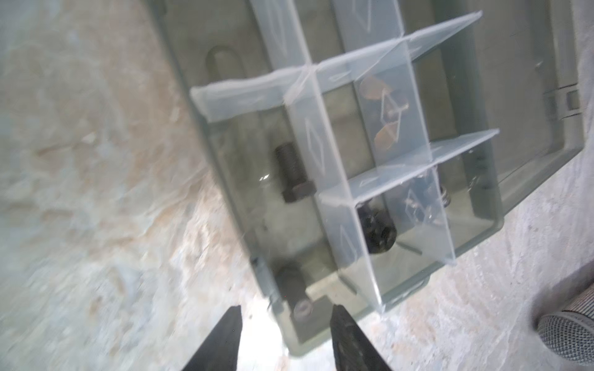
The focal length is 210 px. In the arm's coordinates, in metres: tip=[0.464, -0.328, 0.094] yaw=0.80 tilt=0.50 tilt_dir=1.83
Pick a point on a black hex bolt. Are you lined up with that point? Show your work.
Black hex bolt: at (300, 188)
Spot straight below the gripper: (271, 285)
Gap right in the image ~ 0.024 m
Gap up in the image ~ 0.054 m
Image right, in the arm's axes = (cos(yaw), sin(yaw)) = (cos(0.80), sin(0.80)) = (0.697, 0.717)
Image up, in the arm's axes = (-sin(yaw), cos(yaw)) = (-0.717, 0.697)
Move = gap right * image right + gap up * image up = 0.024 * (0.697, 0.717) + 0.054 * (-0.717, 0.697) = (-0.022, 0.055) m
Target = tip + move = (0.464, -0.328) + (-0.022, 0.055) = (0.442, -0.273) m
Distance to move = sqrt((-0.022)**2 + 0.055**2) = 0.059 m
Lined up (within 0.02 m)? 0.059 >= 0.02, so no
